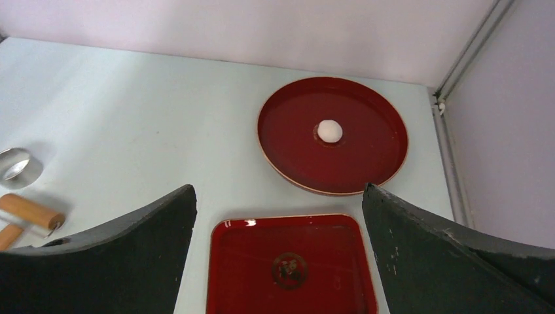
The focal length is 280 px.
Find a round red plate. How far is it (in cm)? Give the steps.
Pixel: (332, 169)
Opposite edges: (258, 136), (407, 136)
Size in the image = 407 − 258 = 149 px
Actual size ≈ 29.3 cm
Depth = focal length × actual size ÷ size in the image = 280 × 29.3 ÷ 149 = 55.1 cm
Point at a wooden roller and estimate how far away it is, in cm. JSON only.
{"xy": [29, 210], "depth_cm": 44.5}
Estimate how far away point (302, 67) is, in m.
0.69
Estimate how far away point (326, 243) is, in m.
0.45
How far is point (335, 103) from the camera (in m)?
0.62
